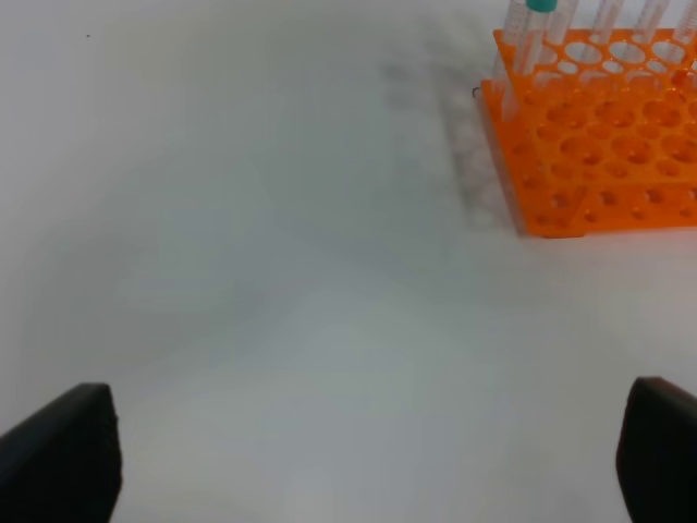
Prompt: can u tell if the orange test tube rack @ column 592, row 136 is left or right of gripper
Response: right

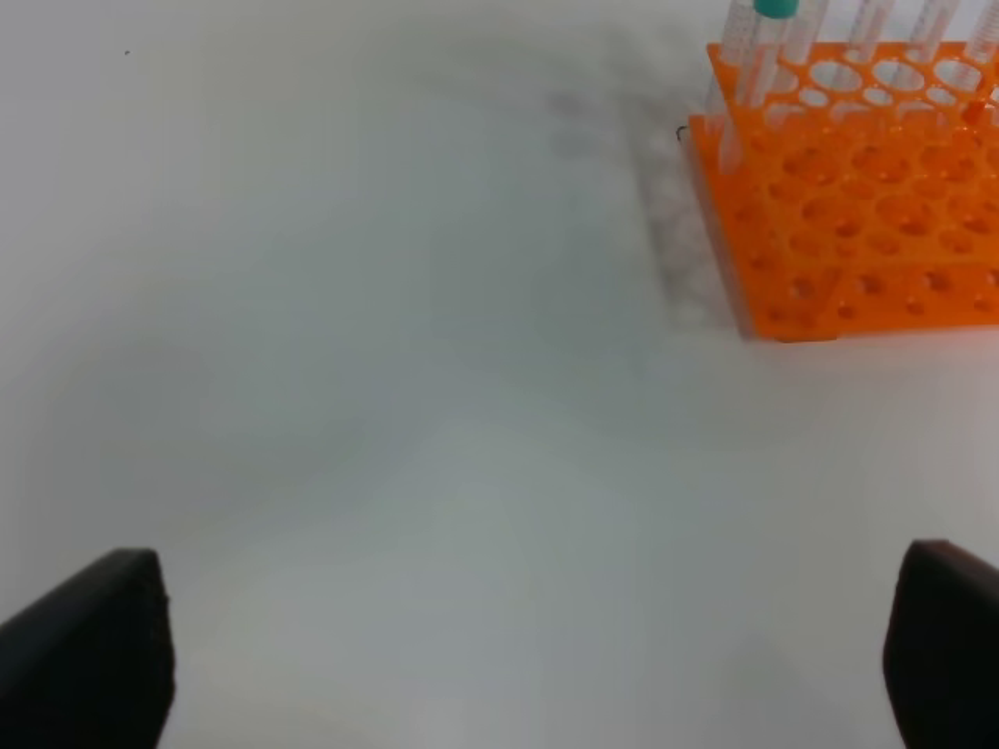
Prompt: can u tell if the rack @ column 857, row 186 is left or right of gripper
Response: right

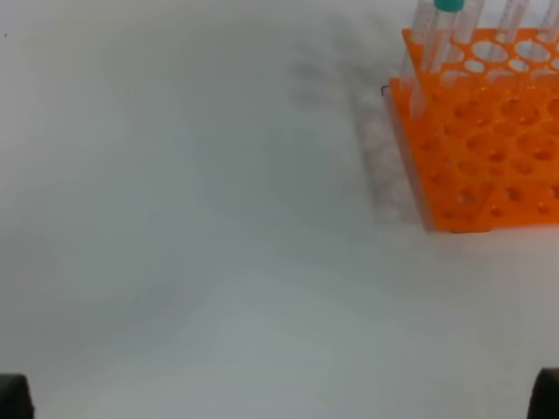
Prompt: can u tell if the rack @ column 515, row 139 is left or right of gripper
Response: right

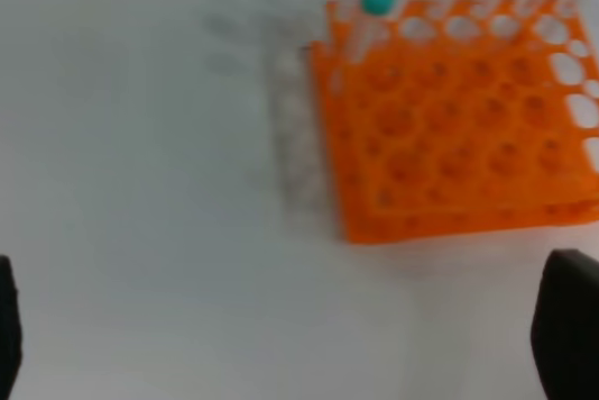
Prompt: can u tell if the rack @ column 457, row 141 is left or right of gripper
Response: right

